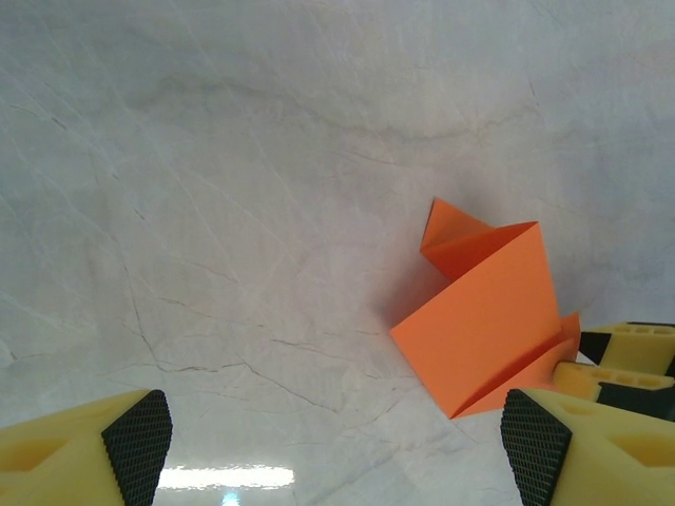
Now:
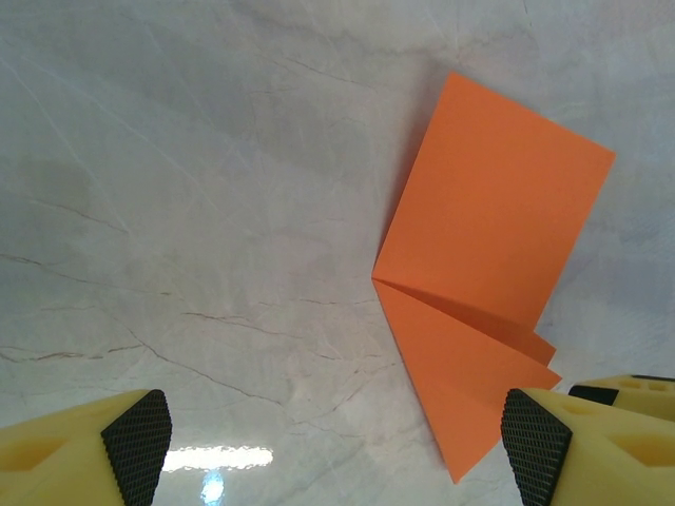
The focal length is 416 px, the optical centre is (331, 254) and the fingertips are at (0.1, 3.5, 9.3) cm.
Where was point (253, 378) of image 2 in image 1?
[317, 391]
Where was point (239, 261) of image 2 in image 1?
[311, 302]
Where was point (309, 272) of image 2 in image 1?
[360, 309]
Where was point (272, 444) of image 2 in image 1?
[329, 443]
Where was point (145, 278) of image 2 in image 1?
[247, 314]
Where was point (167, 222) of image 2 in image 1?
[263, 274]
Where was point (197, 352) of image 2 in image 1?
[279, 369]
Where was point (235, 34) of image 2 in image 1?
[313, 138]
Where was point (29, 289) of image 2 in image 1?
[177, 322]
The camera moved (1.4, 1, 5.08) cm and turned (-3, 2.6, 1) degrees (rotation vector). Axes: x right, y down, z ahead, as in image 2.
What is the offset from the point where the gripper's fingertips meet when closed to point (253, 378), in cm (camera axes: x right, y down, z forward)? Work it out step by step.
Same point in image 1: (317, 391)
Lens distortion: small
Without the rotation = (317, 391) rotated by (3, -2.6, -1) degrees = (301, 368)
Disparity in x = 301 - 253 = 48 px
Pixels from centre = 301 - 331 = -30 px
Depth = (focal length * move right - pixels from centre * move ahead) / disparity = (416 * 1.4 - (-30) * 5.08) / 48 = (582.4 - (-152.4)) / 48 = 734.8 / 48 = 15.3 cm
Right of the camera = (x - centre x) * depth / focal length = (253 - 331) * 15.3 / 416 = -2.9 cm
Down from the camera = (y - centre y) * depth / focal length = (378 - 254) * 15.3 / 416 = 4.6 cm
Offset = (right, down, depth) - fingertips = (-2.9, 4.6, 15.3) - (0.1, 3.5, 9.3) = (-3.0, 1.1, 6.0) cm
Between the fingers? no
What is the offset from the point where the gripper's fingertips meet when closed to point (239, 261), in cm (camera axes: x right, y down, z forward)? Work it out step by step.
Same point in image 1: (311, 302)
Lens distortion: small
Without the rotation = (311, 302) rotated by (3, -2.6, -1) degrees = (293, 281)
Disparity in x = 293 - 239 = 54 px
Pixels from centre = 293 - 331 = -38 px
Depth = (focal length * move right - pixels from centre * move ahead) / disparity = (416 * 1.4 - (-38) * 5.08) / 54 = (582.4 - (-193.04)) / 54 = 775.44 / 54 = 14.4 cm
Right of the camera = (x - centre x) * depth / focal length = (239 - 331) * 14.4 / 416 = -3.2 cm
Down from the camera = (y - centre y) * depth / focal length = (261 - 254) * 14.4 / 416 = 0.2 cm
Offset = (right, down, depth) - fingertips = (-3.2, 0.2, 14.4) - (0.1, 3.5, 9.3) = (-3.3, -3.3, 5.1) cm
Between the fingers? no
